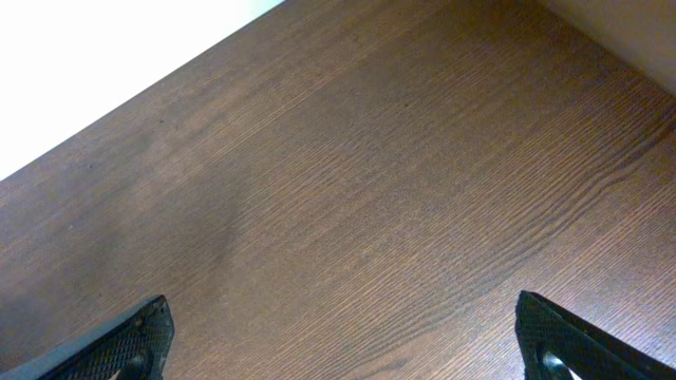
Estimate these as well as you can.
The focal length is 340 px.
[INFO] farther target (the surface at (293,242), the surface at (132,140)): the surface at (132,140)
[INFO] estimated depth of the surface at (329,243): 33.0cm
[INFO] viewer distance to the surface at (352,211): 33.9cm
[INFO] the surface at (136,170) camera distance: 38.3cm
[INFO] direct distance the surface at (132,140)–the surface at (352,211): 27.2cm
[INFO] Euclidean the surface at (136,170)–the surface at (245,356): 23.6cm
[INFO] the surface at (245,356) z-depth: 30.3cm
